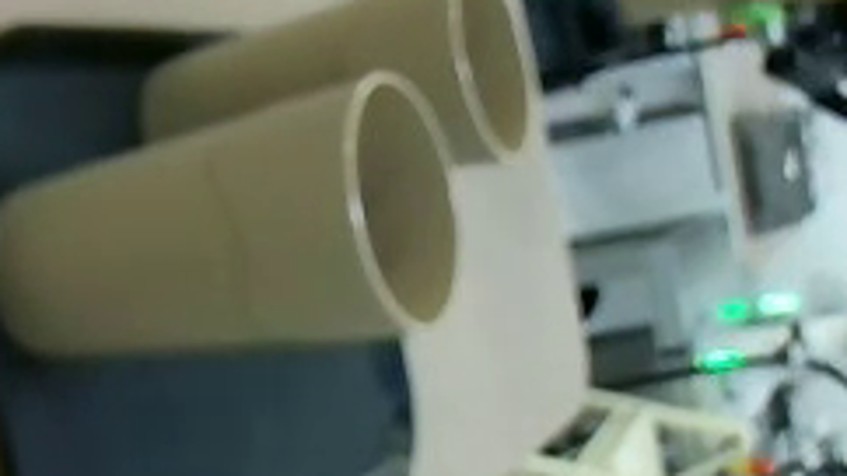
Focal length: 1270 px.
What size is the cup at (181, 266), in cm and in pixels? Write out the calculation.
Physical span ≈ 17.0 cm
Edges: (2, 320), (448, 186)
Apparent span = √((448 − 2)² + (320 − 186)²) = 466 px
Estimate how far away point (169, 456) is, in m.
0.545
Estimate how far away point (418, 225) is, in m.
0.455
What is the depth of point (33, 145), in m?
0.493
